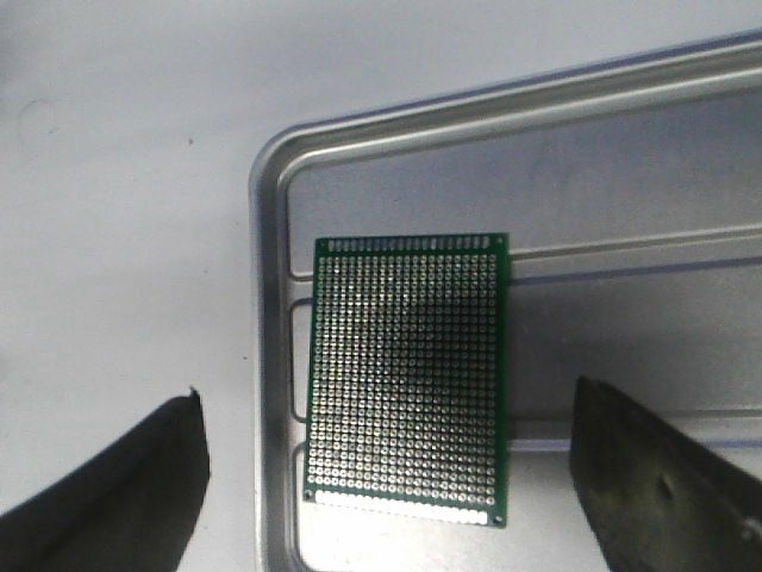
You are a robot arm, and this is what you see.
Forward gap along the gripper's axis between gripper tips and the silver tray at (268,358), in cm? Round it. Approximately 7 centimeters.
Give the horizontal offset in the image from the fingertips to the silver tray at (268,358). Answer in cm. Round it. Left by 4 centimeters.
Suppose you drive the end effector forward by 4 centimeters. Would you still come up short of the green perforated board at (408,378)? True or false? True.
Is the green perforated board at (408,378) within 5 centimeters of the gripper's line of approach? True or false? True.
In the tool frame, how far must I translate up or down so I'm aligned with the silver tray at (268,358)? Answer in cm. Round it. Down by 2 centimeters.
